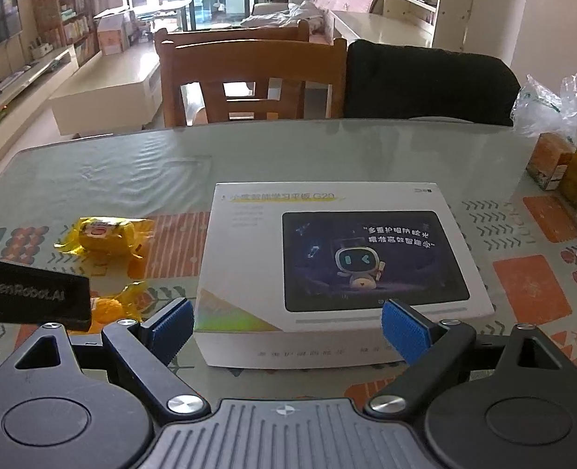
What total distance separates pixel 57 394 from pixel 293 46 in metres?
0.717

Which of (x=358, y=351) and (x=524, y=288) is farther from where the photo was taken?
(x=524, y=288)

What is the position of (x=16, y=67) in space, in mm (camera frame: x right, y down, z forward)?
(-2615, -1560, 2246)

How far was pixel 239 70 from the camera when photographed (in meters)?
0.667

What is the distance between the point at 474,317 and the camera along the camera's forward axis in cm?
25.3

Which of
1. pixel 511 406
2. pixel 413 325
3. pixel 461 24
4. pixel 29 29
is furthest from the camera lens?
pixel 29 29

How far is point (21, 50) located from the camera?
226.1 centimetres

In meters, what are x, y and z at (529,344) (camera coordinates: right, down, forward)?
(0.065, 0.030, 0.074)

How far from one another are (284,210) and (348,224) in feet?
0.206

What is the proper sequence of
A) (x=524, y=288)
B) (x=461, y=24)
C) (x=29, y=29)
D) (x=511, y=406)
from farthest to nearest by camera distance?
(x=29, y=29) > (x=461, y=24) > (x=524, y=288) > (x=511, y=406)

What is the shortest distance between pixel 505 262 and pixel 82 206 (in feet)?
1.927

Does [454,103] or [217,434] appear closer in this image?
[217,434]

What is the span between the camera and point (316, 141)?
55.0cm

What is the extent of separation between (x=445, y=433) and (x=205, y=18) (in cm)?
449.4

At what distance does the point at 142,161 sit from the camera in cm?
51.2

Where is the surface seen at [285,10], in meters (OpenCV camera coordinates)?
(-0.031, -2.134, 2.803)

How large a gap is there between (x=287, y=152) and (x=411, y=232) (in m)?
0.274

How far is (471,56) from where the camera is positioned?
25.73 inches

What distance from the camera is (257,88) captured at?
88.3 centimetres

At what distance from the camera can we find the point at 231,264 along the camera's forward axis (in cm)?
28.9

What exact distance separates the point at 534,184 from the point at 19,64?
12.663 feet

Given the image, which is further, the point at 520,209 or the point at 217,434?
the point at 520,209

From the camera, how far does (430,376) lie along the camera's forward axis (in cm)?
6.6
